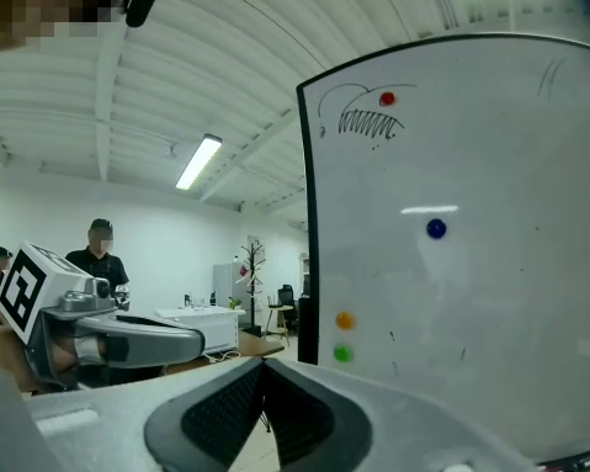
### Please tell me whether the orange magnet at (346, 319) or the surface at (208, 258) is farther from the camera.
It's the surface at (208, 258).

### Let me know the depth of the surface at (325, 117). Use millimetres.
417 millimetres.

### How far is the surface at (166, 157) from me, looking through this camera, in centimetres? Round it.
Estimated at 221 centimetres.

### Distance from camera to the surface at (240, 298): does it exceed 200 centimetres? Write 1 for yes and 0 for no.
1

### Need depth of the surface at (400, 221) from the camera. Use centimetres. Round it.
It's roughly 30 centimetres from the lens.

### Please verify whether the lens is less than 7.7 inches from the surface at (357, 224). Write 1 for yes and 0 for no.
0

